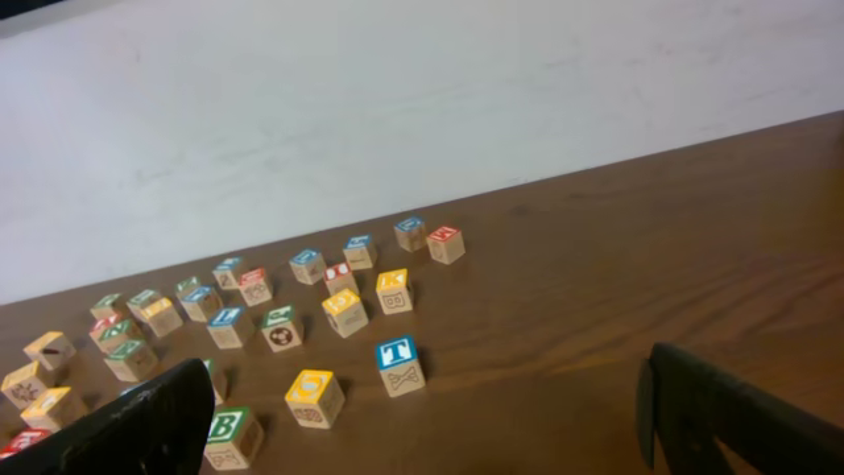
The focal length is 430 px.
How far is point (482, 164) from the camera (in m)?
0.604
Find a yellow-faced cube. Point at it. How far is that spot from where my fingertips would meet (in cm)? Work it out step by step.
Where the fingertips would meet: pixel (417, 392), depth ≈ 9.5 cm
Yellow-faced cube: pixel (314, 397), depth ≈ 31.1 cm
Forward = object depth − fingertip depth = 31.1 − 9.5 = 21.6 cm
Right of the fingertips ≈ -7.5 cm
Down from the fingertips ≈ 8.3 cm
Total distance = √(forward² + right² + down²) = √(21.6² + (-7.5)² + 8.3²) = 24.3 cm
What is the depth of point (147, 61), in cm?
54.0
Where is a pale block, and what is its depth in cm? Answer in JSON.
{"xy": [235, 434], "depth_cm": 29.9}
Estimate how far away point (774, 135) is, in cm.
56.0
